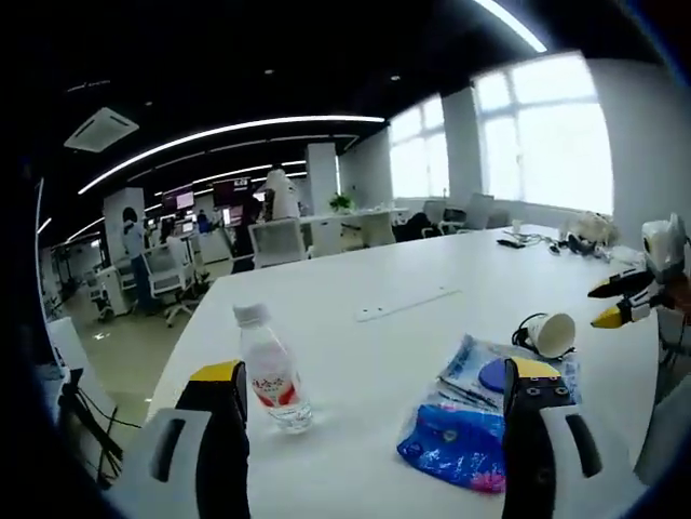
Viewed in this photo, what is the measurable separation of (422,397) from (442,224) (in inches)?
97.05

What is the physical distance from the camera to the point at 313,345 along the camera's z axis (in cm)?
40.5

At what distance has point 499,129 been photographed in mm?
2073

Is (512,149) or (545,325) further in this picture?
(512,149)

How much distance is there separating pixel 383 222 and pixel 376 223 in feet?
0.839

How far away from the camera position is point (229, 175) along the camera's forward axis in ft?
14.842

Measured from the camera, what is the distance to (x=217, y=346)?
1.278 ft

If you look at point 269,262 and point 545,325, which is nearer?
point 545,325

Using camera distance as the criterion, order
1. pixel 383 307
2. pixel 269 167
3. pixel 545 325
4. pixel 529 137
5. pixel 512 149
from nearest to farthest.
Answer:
pixel 545 325 → pixel 383 307 → pixel 529 137 → pixel 512 149 → pixel 269 167

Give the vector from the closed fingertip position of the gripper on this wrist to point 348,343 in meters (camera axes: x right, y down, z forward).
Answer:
(-0.036, 0.091, 0.283)

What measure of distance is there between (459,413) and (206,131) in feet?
14.866

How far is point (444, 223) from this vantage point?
2501 millimetres

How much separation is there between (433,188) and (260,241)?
290.5cm

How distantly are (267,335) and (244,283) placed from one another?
0.677 meters

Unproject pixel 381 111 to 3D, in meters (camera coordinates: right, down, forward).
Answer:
(0.269, -3.239, 3.991)

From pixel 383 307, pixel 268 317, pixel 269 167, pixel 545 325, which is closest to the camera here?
pixel 268 317

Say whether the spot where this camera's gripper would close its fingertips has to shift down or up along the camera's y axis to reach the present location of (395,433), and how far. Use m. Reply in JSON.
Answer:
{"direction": "down", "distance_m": 0.145}

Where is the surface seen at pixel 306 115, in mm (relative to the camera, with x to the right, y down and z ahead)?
(-1112, -2682, 3291)

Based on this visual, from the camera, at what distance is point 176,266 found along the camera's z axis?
6.181 ft

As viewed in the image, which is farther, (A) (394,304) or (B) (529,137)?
(B) (529,137)

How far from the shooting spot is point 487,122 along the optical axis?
2.188 m

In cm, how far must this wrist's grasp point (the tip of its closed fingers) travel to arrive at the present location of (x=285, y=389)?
12.6

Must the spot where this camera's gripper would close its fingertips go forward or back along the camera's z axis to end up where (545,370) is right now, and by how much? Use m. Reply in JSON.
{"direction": "back", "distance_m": 0.047}

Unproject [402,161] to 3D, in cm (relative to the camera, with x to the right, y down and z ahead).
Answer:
(66.4, -208.7, 417.6)

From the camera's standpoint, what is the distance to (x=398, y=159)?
4264 millimetres

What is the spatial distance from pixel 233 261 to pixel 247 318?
2270 millimetres

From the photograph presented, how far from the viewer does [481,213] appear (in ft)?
6.532
